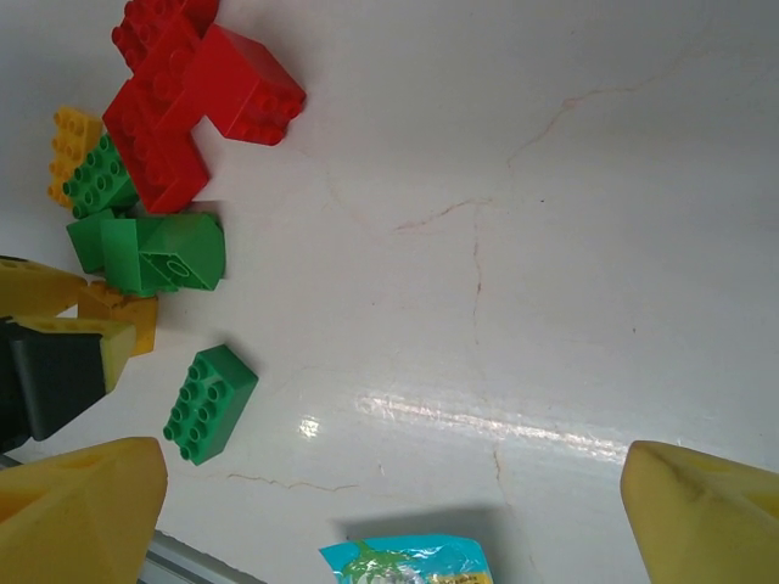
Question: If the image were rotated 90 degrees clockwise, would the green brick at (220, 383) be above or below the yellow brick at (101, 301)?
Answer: Below.

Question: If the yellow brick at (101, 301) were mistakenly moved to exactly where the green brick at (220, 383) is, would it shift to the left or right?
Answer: Right.

